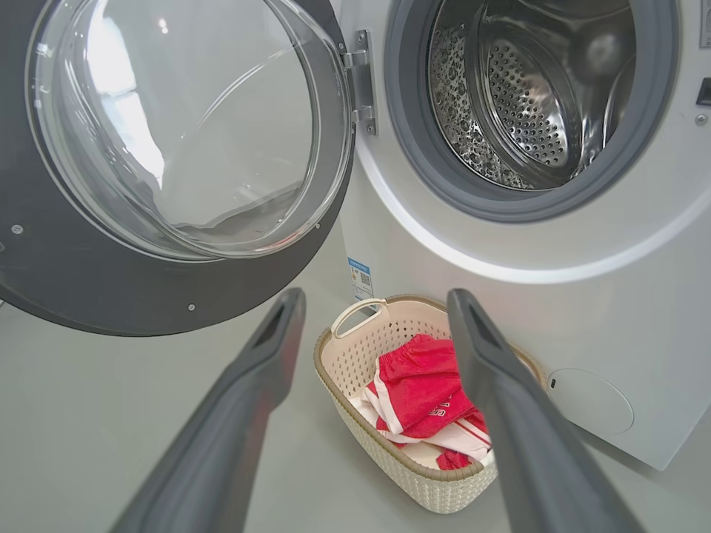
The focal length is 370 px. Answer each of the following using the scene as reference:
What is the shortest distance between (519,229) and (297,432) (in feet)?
1.351

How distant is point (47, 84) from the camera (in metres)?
0.258

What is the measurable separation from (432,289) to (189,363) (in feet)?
1.600

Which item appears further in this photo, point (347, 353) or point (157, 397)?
point (157, 397)

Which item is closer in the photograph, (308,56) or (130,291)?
(130,291)

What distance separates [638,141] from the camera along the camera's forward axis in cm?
30.4

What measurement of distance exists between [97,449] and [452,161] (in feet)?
2.182

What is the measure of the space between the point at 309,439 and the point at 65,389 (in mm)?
498

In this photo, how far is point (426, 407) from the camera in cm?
42.6

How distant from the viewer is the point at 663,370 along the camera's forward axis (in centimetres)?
34.3

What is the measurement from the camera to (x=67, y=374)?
2.250ft

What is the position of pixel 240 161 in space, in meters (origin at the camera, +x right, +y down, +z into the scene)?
(-0.114, -0.102, 0.364)

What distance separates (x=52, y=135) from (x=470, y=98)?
393mm

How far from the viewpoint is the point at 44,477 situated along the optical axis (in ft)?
1.633

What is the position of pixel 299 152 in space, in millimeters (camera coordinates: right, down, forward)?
(-62, -123, 406)

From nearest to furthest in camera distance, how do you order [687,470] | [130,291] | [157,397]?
[130,291]
[687,470]
[157,397]

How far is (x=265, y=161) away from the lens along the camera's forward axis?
0.381 meters

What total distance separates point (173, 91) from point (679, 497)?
2.146ft

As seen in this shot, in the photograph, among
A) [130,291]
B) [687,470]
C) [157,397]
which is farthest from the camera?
[157,397]

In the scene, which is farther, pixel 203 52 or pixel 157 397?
pixel 157 397

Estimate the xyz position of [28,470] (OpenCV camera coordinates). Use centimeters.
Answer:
(-49.7, 30.8, 51.1)

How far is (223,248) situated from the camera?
34.5 cm

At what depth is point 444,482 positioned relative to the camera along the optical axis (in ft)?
1.049
